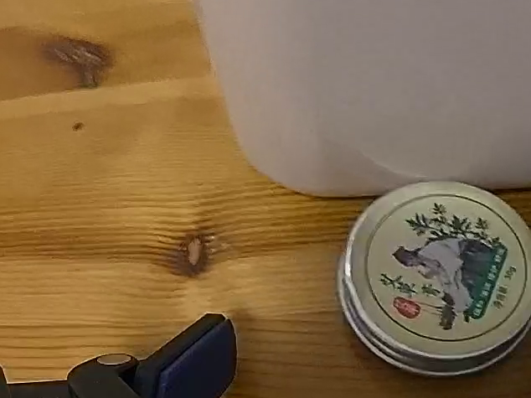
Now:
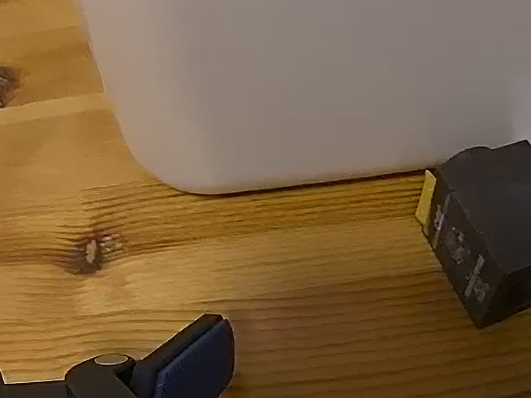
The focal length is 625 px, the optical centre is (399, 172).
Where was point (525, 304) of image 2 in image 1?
out of view
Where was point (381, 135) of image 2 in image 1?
[516, 148]
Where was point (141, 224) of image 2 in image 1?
[249, 224]
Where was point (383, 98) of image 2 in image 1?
[525, 113]
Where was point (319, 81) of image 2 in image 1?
[462, 94]
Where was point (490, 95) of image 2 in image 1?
out of view
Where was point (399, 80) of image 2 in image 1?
out of view
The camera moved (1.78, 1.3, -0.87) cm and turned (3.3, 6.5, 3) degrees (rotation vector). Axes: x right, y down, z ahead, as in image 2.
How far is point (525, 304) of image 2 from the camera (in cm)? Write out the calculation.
Match in image 1: out of view, so can't triangulate
Depth by eye ≈ 18.0 cm
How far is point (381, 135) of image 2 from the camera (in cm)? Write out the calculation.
Match in image 1: (516, 148)
Lens distortion: small
Without the rotation = (516, 148) rotated by (-3.3, -6.5, -3) degrees = (443, 180)
Parallax in x = 443 − 381 = 62 px
Pixels from centre = 443 − 399 = 44 px
Depth = (focal length × move right − pixels from centre × move ahead) ÷ parallax = (625 × 1.78 − 44 × (-0.87)) ÷ 62 = (1112.5 − (-38.28)) ÷ 62 = 1150.78 ÷ 62 = 18.6 cm
